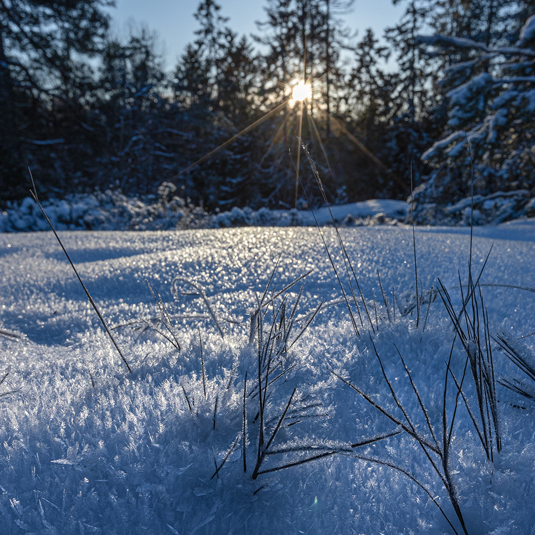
Lengthwise, the thin grass stalk at x=78, y=276 comes in at around 20.1 cm.
Seen from the camera, the thin grass stalk at x=78, y=276 lies at a depth of 41.6 cm.
Measured across, the thin grass stalk at x=78, y=276 comes to 0.2 cm.
From where the picture was taken, the clump of grass at x=426, y=433 is about 41.9 cm away.
As the crow flies, the thin grass stalk at x=78, y=276 to the clump of grass at x=426, y=433 is 31.7 cm.
